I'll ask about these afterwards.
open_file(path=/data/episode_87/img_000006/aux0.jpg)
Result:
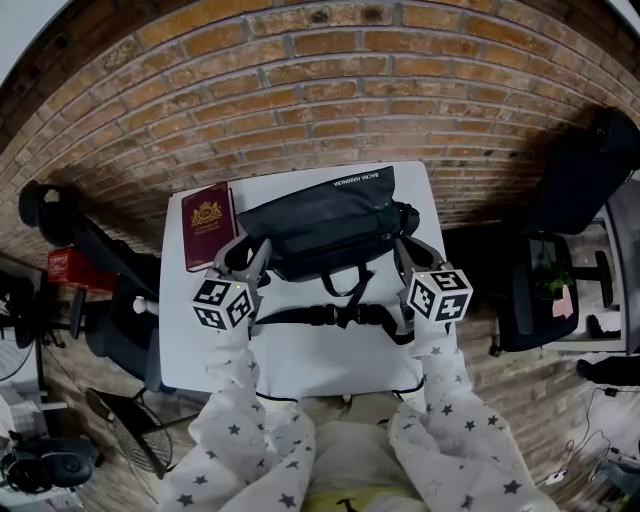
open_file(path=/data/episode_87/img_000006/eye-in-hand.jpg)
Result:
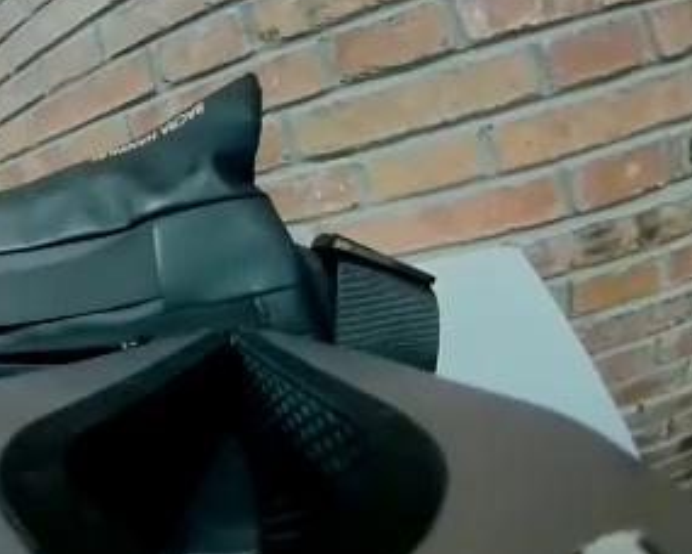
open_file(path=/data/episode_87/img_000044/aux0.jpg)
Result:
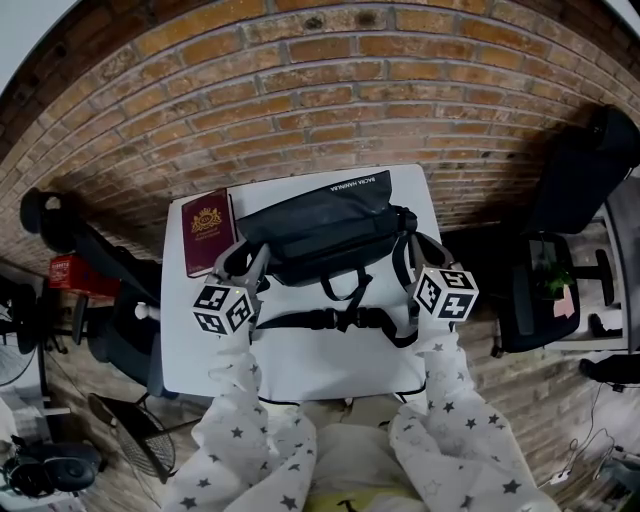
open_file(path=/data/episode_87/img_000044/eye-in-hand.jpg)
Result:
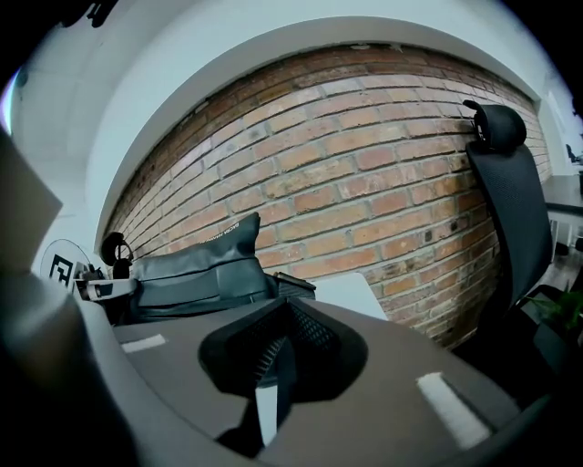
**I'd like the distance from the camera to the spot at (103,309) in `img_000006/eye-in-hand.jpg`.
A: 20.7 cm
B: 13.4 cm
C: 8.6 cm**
B

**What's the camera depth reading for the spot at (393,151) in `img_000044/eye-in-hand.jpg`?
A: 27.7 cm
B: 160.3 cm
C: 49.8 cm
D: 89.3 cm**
A

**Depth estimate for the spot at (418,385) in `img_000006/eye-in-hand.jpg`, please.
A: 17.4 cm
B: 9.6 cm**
B

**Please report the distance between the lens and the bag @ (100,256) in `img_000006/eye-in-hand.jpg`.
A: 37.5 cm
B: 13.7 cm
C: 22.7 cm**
B

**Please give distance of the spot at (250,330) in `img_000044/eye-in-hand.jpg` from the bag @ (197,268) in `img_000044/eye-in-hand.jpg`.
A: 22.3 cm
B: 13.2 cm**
B

